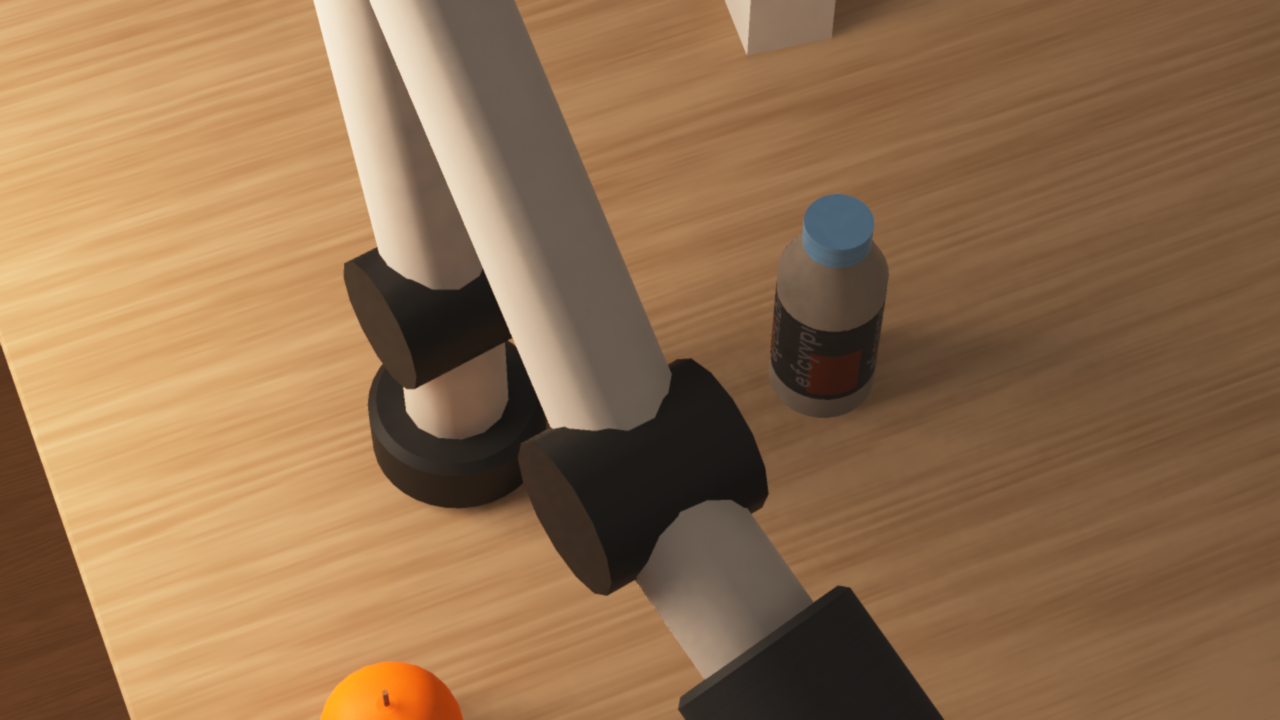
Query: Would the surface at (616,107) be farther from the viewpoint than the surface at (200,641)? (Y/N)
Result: Y
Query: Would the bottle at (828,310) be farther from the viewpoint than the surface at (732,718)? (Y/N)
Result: Y
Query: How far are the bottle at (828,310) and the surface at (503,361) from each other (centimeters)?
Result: 14.2
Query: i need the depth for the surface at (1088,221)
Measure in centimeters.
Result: 124.9
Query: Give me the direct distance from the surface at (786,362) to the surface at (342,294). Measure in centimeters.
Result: 21.7
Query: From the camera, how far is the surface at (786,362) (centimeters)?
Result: 116.1
